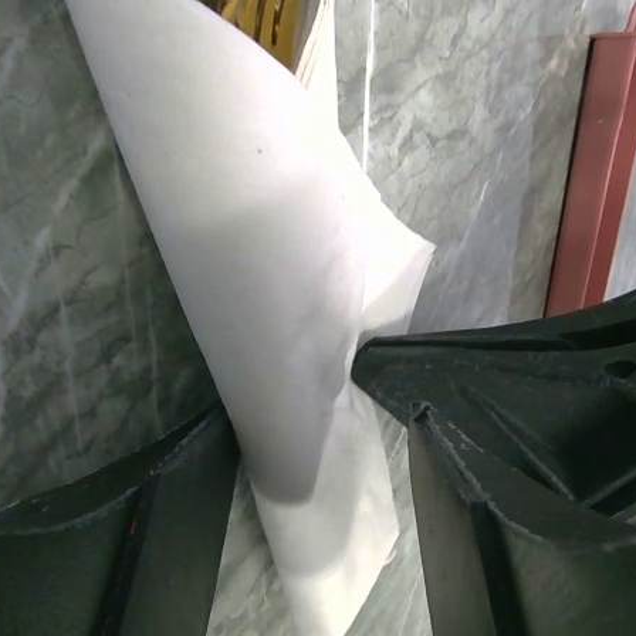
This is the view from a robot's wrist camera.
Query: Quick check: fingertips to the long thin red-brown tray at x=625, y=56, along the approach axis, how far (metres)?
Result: 0.197 metres ahead.
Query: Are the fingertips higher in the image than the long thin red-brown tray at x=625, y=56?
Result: No.
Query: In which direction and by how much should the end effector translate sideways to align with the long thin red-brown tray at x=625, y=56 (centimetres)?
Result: Something like 13.9 centimetres to the right.
